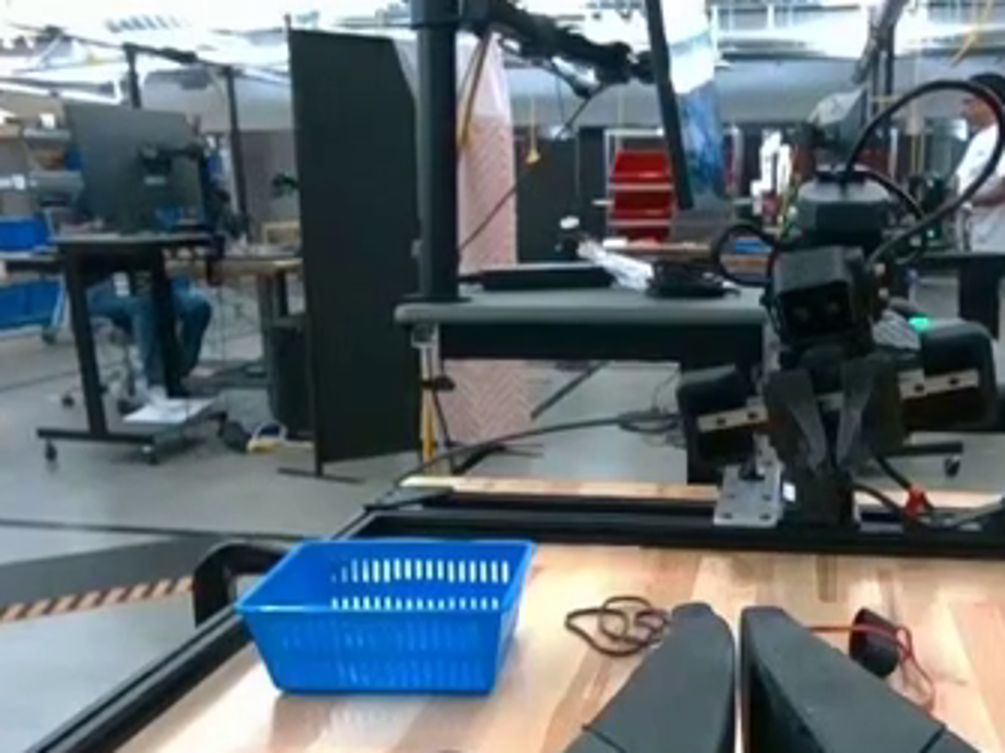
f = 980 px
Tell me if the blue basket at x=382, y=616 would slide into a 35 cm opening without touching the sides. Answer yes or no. yes
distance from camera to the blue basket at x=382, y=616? about 52.5 cm
